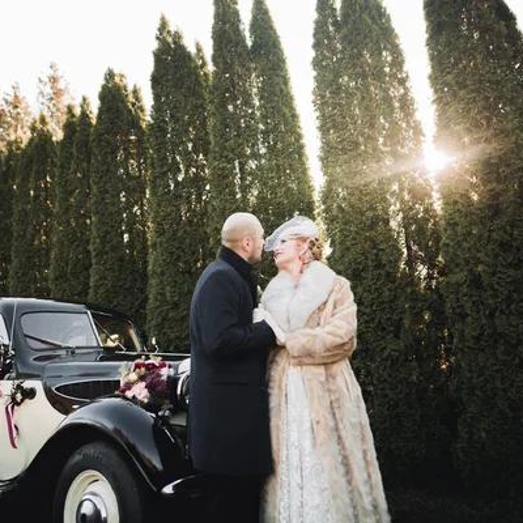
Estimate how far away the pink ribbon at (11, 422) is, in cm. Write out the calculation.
Opposite edges: (9, 400), (15, 448)
True span ≈ 37.0 cm
Span in pixels = √((15 − 9)² + (448 − 400)²) = 48 px
Focal length ≈ 440 px
Depth = focal length × true span / span in pixels = 440 × 37.0 / 48 = 339.2 cm
